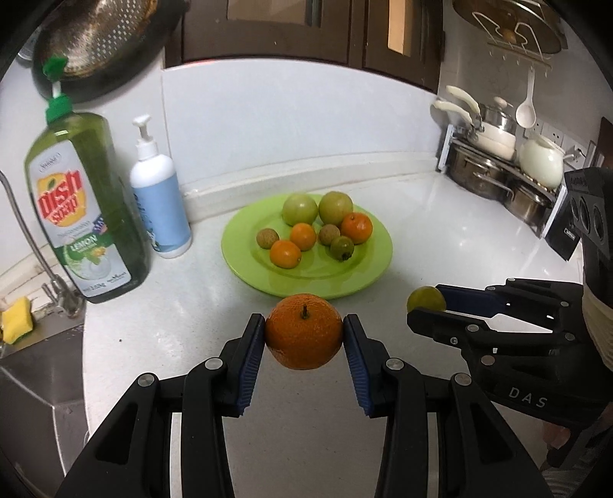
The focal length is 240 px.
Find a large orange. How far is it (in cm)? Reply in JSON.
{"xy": [302, 337], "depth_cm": 10.2}
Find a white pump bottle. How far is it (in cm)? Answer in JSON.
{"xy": [159, 199], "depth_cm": 22.7}
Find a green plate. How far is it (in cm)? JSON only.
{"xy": [245, 264], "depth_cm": 26.1}
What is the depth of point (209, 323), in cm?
21.8
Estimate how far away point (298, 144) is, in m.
0.39
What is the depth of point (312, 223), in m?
0.34
